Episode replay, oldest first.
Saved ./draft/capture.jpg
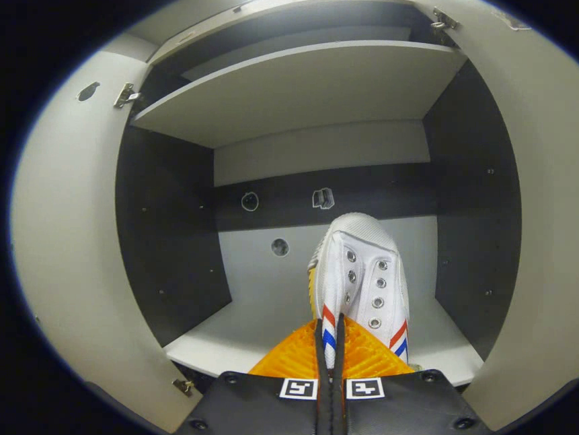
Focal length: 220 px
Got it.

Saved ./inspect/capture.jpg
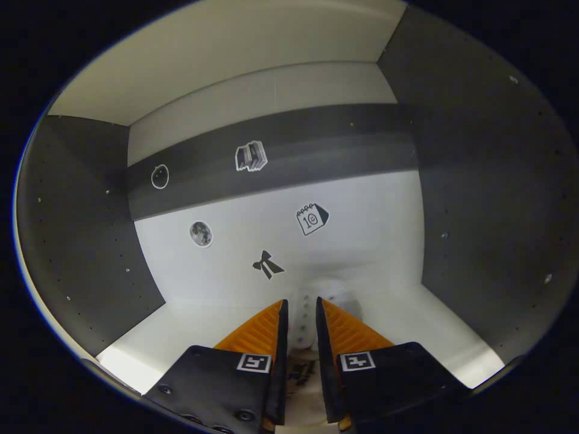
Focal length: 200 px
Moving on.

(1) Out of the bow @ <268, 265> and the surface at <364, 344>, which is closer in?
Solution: surface at <364, 344>
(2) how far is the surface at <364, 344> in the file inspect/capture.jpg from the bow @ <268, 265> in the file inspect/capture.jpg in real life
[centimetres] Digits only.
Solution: 20
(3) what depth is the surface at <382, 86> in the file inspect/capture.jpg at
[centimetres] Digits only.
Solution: 20
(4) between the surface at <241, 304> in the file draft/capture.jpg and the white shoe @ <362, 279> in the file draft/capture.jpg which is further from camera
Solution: surface at <241, 304> in the file draft/capture.jpg
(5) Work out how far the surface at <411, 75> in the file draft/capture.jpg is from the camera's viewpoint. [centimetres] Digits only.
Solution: 20
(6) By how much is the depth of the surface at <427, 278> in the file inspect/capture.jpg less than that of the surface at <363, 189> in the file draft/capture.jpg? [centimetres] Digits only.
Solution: 17
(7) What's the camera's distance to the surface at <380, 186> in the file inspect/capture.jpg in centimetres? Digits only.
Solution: 23
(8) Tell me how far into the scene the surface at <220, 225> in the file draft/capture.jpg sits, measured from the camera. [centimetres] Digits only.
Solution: 49
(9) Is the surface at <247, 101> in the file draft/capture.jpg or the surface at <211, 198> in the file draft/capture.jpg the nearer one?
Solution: surface at <247, 101> in the file draft/capture.jpg
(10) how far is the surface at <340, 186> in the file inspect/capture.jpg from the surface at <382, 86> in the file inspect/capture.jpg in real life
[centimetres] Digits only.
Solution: 20
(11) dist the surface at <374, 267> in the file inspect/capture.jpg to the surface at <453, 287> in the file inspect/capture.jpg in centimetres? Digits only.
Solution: 12
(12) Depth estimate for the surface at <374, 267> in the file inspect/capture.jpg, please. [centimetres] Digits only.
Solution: 25
